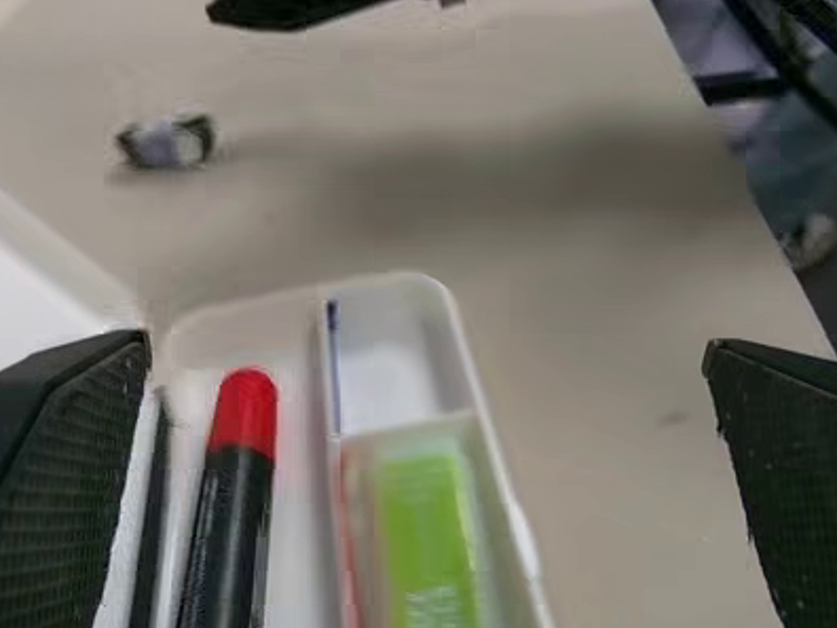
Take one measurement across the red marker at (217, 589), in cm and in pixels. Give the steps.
True size ≈ 1.7 cm
Opposite edges: (184, 587), (262, 593)
Apparent size = √((262 - 184)² + (593 - 587)²) = 78 px
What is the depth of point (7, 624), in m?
0.064
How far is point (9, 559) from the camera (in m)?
0.065
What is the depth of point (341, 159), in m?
0.350
